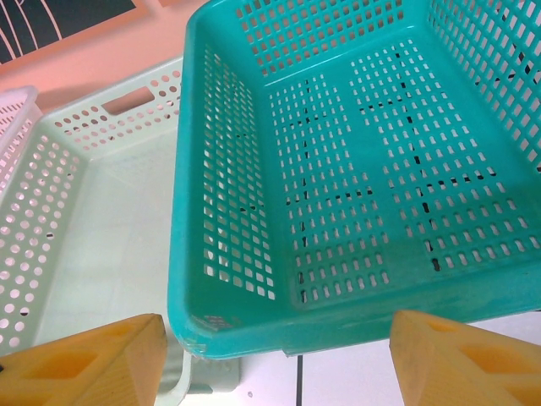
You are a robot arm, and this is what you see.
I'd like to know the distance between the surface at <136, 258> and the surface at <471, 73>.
362 millimeters

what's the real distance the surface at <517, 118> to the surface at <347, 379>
220 millimeters

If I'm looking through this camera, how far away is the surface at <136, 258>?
348 millimeters

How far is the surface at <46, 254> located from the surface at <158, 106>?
215 millimeters

